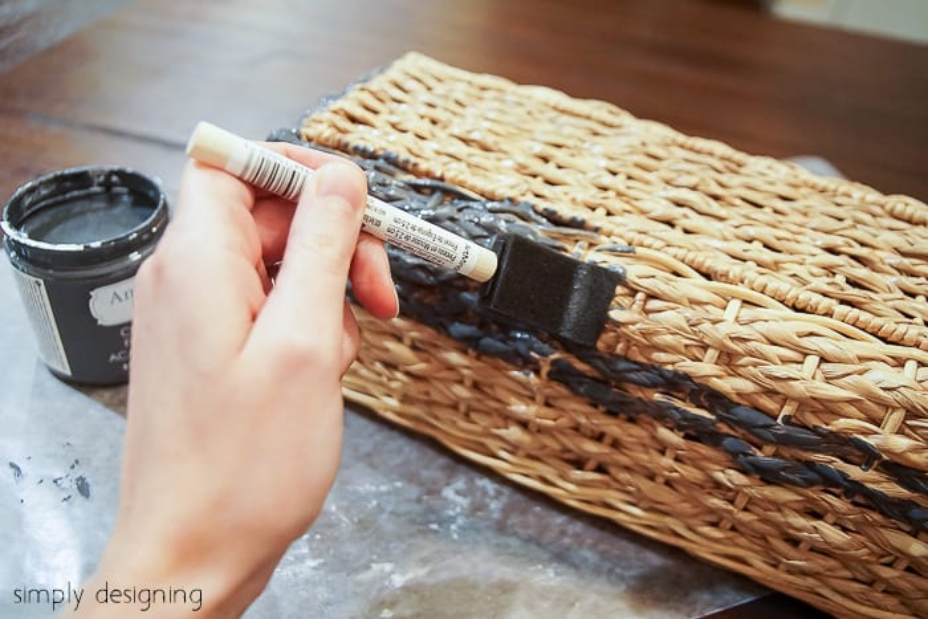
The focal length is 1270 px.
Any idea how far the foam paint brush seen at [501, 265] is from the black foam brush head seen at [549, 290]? 1.7 cm
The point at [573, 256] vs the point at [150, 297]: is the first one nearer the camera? Nope
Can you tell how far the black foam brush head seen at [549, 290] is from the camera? 40.0 cm
